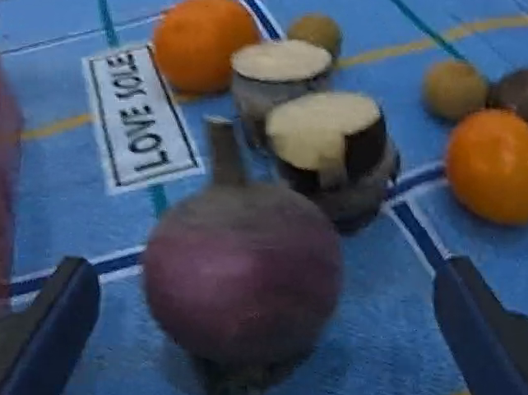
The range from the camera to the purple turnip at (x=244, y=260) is 4.2 inches.
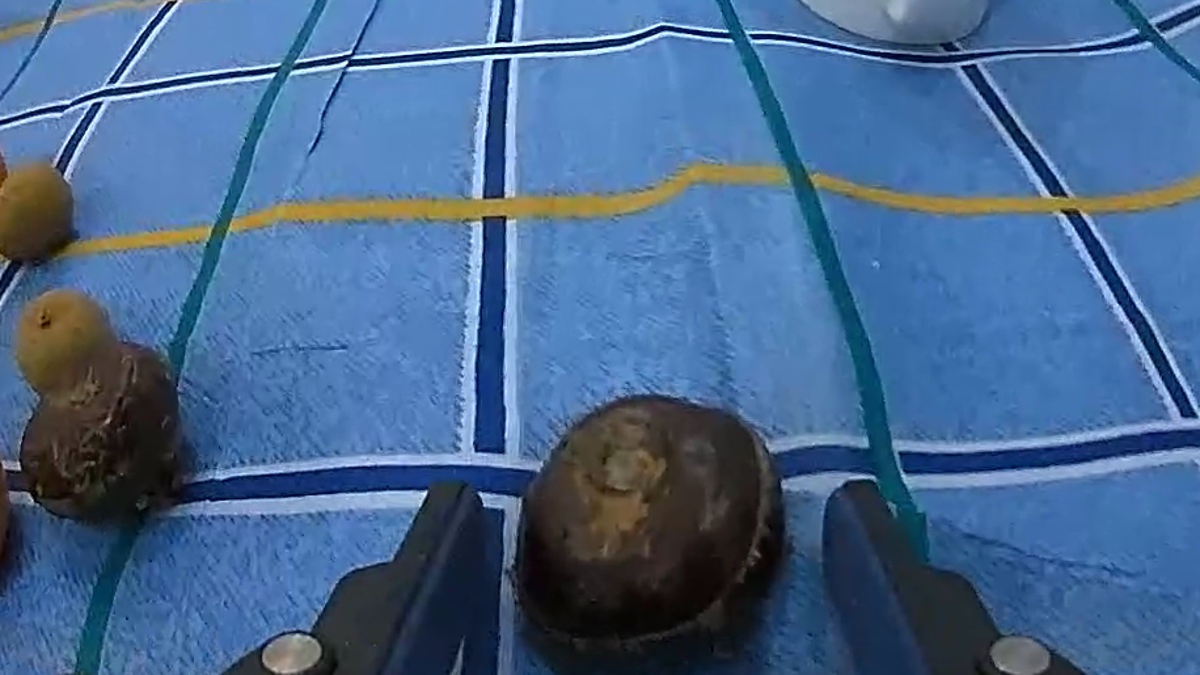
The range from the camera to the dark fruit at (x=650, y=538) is 4.3 inches.
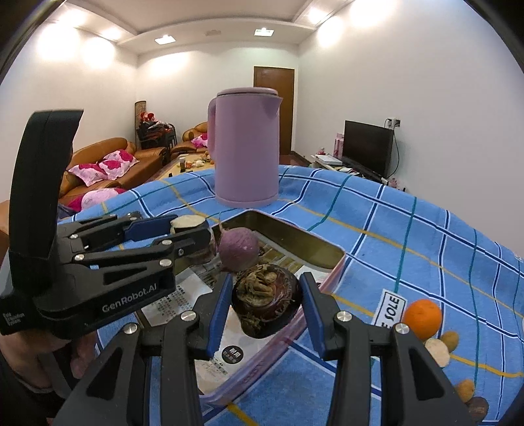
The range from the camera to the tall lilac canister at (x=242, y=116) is 12.2 inches.
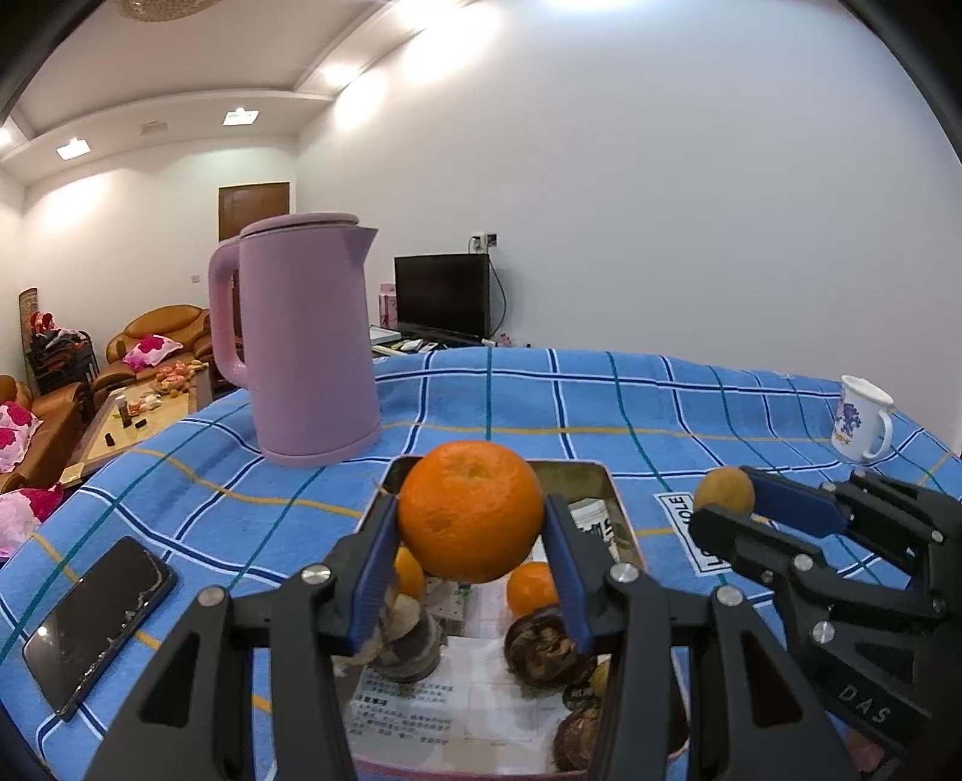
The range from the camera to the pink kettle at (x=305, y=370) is 11.6 inches.
